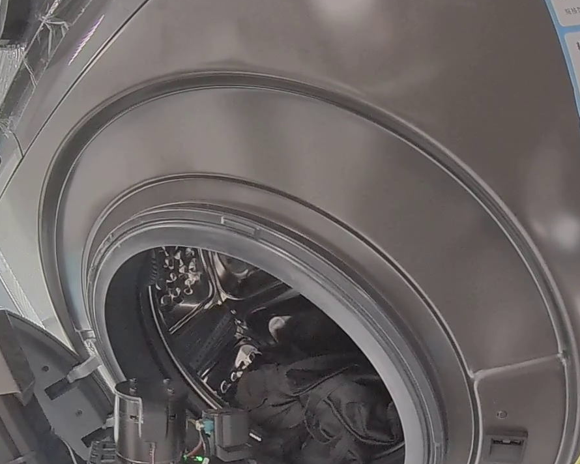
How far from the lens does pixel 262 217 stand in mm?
166

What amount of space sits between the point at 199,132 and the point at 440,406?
178 millimetres

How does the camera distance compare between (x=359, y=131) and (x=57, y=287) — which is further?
(x=57, y=287)

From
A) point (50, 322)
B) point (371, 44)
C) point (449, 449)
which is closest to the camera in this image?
point (371, 44)

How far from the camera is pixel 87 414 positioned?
0.962ft

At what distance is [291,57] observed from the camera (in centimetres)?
12.6

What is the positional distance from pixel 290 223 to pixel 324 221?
1.7 cm

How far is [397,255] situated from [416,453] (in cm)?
12.0

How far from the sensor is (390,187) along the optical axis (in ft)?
0.435

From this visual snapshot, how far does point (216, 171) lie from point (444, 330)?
0.420 feet

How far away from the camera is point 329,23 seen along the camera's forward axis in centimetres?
11.6

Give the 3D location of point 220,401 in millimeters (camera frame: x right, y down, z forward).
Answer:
(-87, 224, 406)

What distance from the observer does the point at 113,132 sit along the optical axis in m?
0.179

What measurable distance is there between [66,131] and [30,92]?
4.1 cm

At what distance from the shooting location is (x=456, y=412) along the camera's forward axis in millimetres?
153

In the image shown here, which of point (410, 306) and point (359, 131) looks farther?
point (410, 306)

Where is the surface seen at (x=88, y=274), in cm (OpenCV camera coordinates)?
(-16.8, 3.0, 25.2)

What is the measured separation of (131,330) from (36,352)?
11.4 centimetres

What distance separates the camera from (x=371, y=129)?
12.6 cm

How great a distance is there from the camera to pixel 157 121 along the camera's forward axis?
164 millimetres

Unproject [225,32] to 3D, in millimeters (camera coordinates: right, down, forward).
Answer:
(-22, -81, 130)

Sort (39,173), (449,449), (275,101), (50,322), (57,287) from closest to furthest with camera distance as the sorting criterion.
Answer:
1. (275,101)
2. (449,449)
3. (39,173)
4. (57,287)
5. (50,322)
